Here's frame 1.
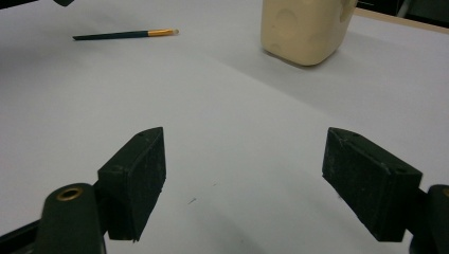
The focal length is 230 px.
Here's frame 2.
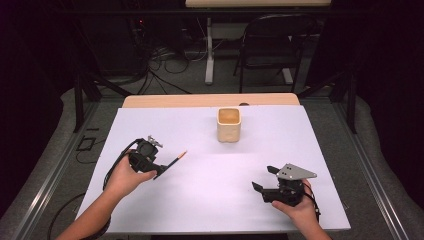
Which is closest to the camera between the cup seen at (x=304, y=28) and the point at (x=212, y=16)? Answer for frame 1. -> cup seen at (x=304, y=28)
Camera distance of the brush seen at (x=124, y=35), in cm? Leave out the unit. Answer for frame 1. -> 33.3
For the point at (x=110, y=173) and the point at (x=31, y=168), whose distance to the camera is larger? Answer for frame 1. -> point at (x=31, y=168)
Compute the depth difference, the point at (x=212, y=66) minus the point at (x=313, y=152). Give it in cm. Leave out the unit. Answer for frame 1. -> 9.3
